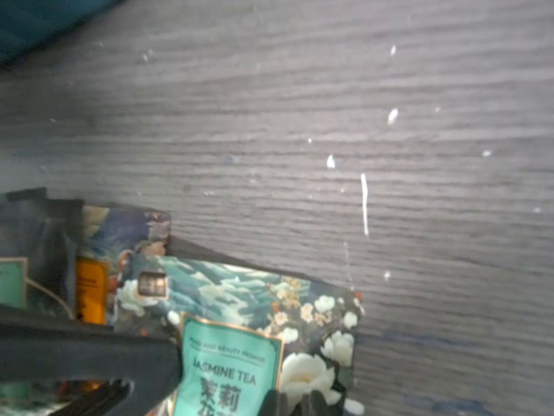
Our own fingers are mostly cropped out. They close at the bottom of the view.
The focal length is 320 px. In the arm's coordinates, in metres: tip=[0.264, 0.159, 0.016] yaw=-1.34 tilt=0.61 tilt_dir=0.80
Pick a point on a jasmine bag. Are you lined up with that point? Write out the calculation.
Jasmine bag: pixel (226, 365)
Where the gripper would land if lowered vertically: (305, 404)
Gap right in the image ~ -0.023 m
Gap up in the image ~ 0.011 m
Image right, in the arm's axes = (cos(yaw), sin(yaw)) = (cos(-1.34), sin(-1.34)) = (0.229, -0.973)
Image up, in the arm's axes = (-sin(yaw), cos(yaw)) = (0.973, 0.229)
Move = gap right * image right + gap up * image up = -0.023 * (0.229, -0.973) + 0.011 * (0.973, 0.229) = (0.005, 0.025) m
Target = tip + move = (0.264, 0.159) + (0.005, 0.025) = (0.269, 0.184) m
Length of the move = sqrt(0.005**2 + 0.025**2) = 0.025 m
Lined up (within 0.02 m)? 0.025 >= 0.02, so no
